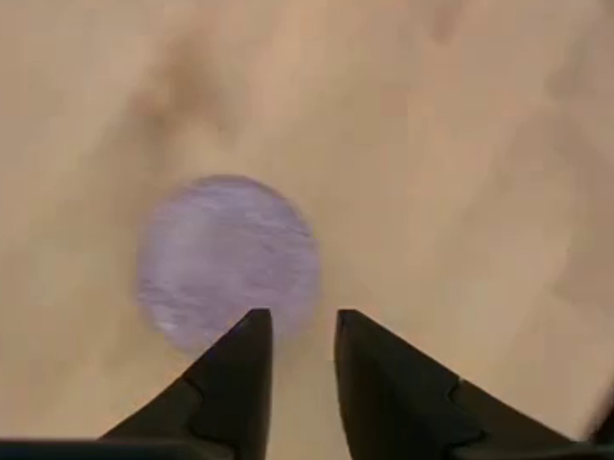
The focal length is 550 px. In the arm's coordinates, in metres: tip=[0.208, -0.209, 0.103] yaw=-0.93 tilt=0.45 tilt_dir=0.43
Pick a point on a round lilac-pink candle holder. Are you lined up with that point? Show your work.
Round lilac-pink candle holder: pixel (224, 259)
Spot straight below the gripper: (247, 309)
Gap right in the picture ~ -0.011 m
Gap up in the picture ~ 0.018 m
Picture right, in the arm's axes = (cos(yaw), sin(yaw)) = (cos(-0.93), sin(-0.93)) = (0.598, -0.802)
Picture up, in the arm's axes = (-sin(yaw), cos(yaw)) = (0.802, 0.598)
Move = gap right * picture right + gap up * picture up = -0.011 * (0.598, -0.802) + 0.018 * (0.802, 0.598) = (0.008, 0.020) m
Target = tip + move = (0.208, -0.209) + (0.008, 0.020) = (0.216, -0.189) m
Length of the move = sqrt(0.008**2 + 0.020**2) = 0.022 m
Lined up (within 0.02 m)? 0.022 >= 0.02, so no
